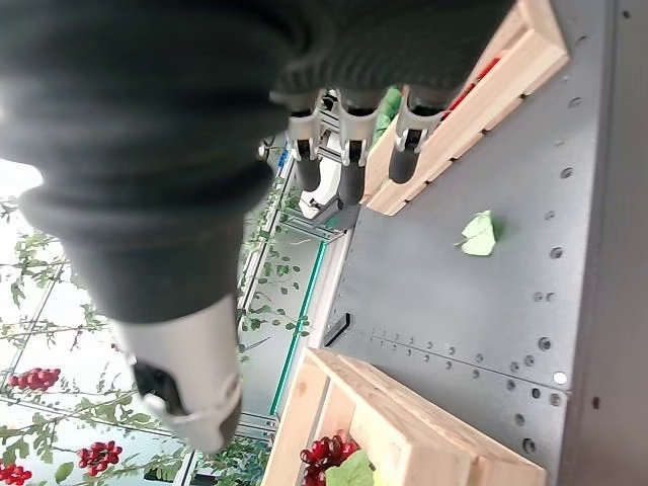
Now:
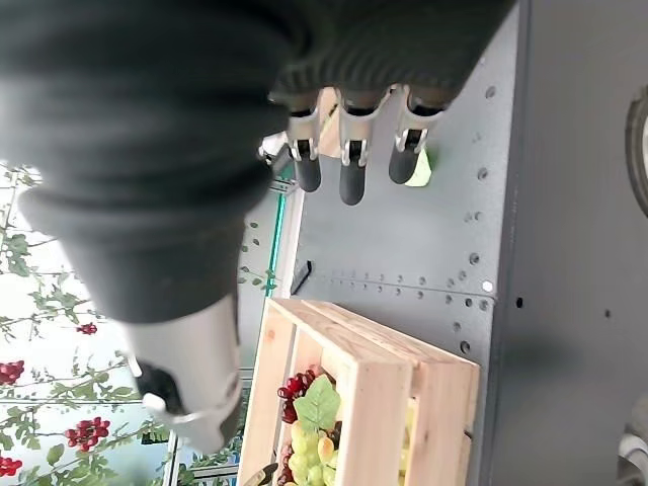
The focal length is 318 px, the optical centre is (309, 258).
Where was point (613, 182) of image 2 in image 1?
out of view
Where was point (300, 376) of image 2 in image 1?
[326, 440]
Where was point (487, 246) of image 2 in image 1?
[561, 332]
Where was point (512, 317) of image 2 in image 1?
[588, 419]
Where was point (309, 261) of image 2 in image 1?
[348, 314]
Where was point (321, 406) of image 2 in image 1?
[352, 482]
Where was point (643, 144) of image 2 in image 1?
out of view
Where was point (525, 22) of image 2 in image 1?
[606, 109]
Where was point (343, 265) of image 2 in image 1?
[386, 325]
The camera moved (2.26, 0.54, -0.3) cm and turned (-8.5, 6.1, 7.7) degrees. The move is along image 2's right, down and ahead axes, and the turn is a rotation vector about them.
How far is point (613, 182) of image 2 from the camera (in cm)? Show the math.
Match in image 1: out of view, so can't triangulate
Depth ~ 40.3 cm
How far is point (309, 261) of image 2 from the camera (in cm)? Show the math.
Match in image 1: (348, 314)
Lens distortion: small
Corrected for the turn = (348, 314) rotated by (8.5, -6.1, -7.7) degrees = (318, 263)
Parallax in x = 318 - 309 = 9 px, too small to triangulate
Depth ~ 86.7 cm
